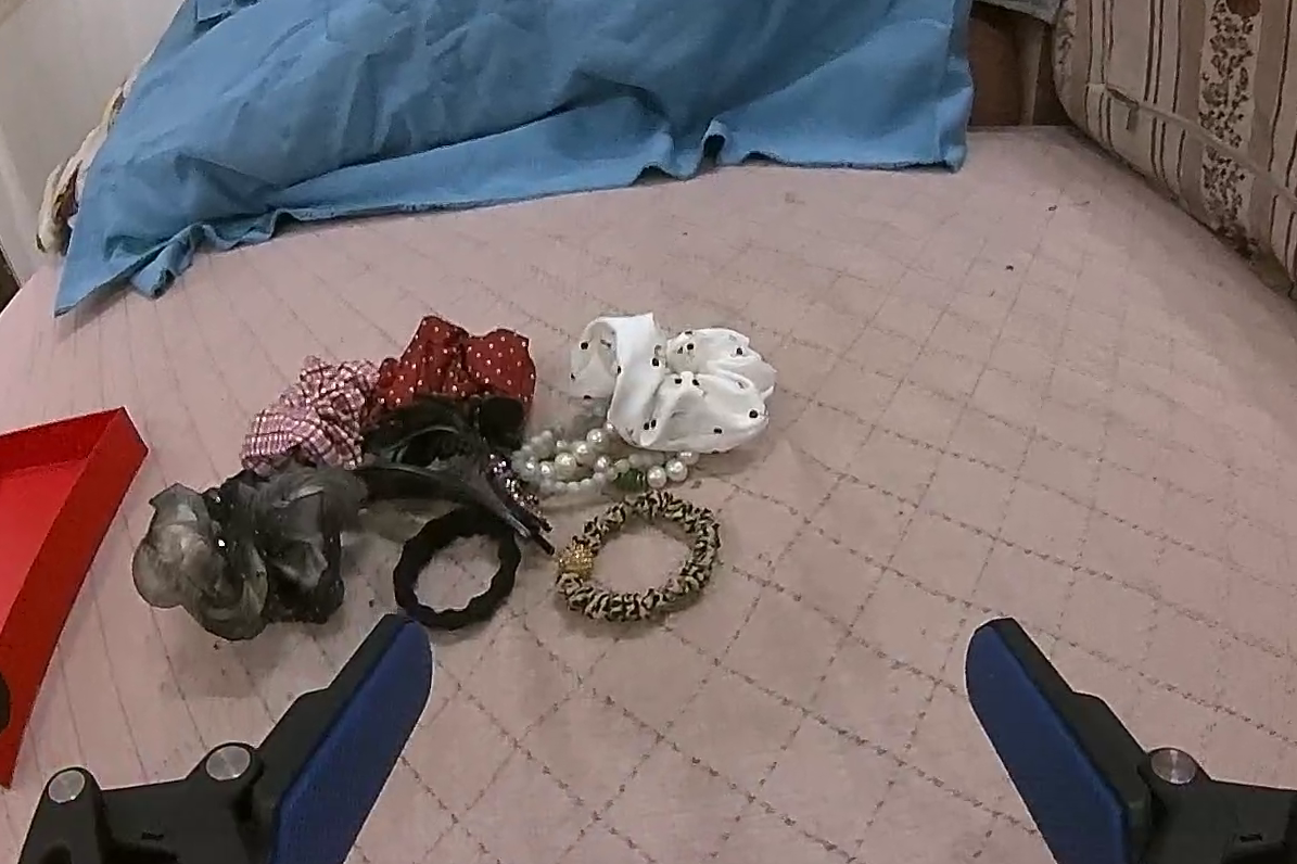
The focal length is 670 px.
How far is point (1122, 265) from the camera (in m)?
0.381
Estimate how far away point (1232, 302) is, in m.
0.346
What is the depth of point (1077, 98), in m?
0.527
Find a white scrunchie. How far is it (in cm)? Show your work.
Location: (695, 389)
Edges: (571, 366), (767, 405)
Span in pixels = √((767 − 571)² + (405 − 366)²) = 200 px
Physical span ≈ 8.3 cm
Distance = focal length × physical span / span in pixels = 670 × 8.3 / 200 = 27.8 cm
